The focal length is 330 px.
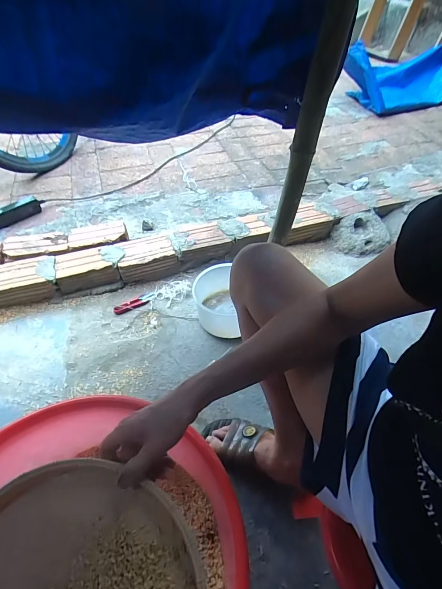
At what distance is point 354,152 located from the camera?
153.7cm

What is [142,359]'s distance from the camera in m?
0.811

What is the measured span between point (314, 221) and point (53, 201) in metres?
0.927

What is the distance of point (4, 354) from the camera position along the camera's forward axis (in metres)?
0.809

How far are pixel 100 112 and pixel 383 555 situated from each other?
0.882 metres

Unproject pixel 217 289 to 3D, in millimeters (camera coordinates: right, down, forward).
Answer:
(-10, -13, 914)

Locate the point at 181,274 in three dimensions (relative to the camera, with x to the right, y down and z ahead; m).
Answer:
(-0.117, -0.061, 1.003)

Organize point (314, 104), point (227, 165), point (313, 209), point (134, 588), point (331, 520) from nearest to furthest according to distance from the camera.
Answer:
point (134, 588) < point (331, 520) < point (314, 104) < point (313, 209) < point (227, 165)

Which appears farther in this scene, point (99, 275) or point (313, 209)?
point (313, 209)

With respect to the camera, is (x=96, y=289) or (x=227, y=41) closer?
(x=227, y=41)

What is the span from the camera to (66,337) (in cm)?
84.8

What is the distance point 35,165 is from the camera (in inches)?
51.38

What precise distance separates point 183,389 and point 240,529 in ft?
0.907

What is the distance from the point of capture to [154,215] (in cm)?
119.1

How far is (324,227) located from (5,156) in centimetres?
115.1

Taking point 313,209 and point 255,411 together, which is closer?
point 255,411

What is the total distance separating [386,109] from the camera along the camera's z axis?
1.869 meters

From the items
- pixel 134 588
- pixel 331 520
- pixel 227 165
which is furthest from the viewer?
pixel 227 165

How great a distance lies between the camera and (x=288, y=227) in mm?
914

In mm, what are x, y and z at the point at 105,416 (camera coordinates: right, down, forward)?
(-204, 217, 591)

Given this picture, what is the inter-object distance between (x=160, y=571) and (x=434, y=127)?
7.152 ft

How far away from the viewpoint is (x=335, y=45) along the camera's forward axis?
62.5 centimetres

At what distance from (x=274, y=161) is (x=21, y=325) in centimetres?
114.8
